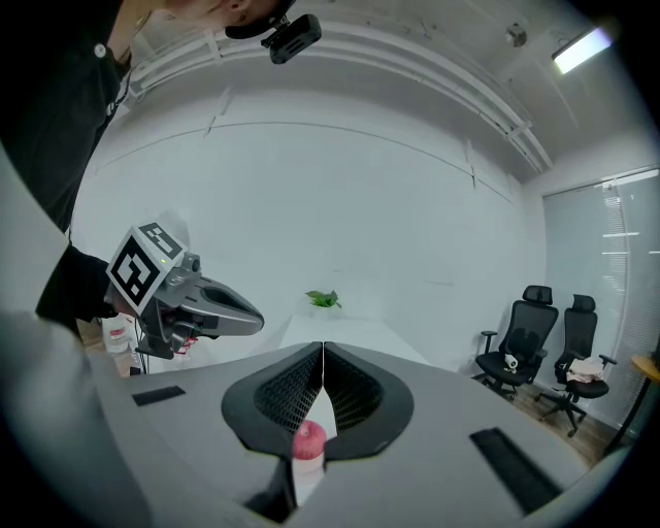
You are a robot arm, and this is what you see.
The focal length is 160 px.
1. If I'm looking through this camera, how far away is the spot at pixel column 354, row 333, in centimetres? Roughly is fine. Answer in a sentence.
Along the camera's viewing axis, the spot at pixel column 354, row 333 is 80 centimetres out.
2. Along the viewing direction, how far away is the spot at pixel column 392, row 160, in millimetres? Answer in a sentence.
In this image, the depth of the spot at pixel column 392, row 160 is roughly 1019 millimetres.
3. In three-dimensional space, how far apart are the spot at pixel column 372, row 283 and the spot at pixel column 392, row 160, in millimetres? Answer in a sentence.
The Euclidean distance from the spot at pixel column 372, row 283 to the spot at pixel column 392, row 160 measures 937 millimetres.
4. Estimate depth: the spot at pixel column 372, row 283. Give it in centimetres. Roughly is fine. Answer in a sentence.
Measured from the camera, the spot at pixel column 372, row 283 is 103 centimetres away.
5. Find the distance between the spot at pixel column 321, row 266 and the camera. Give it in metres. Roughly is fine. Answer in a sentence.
The distance between the lens and the spot at pixel column 321, row 266 is 0.99 metres.
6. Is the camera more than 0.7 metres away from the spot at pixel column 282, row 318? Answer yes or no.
Yes
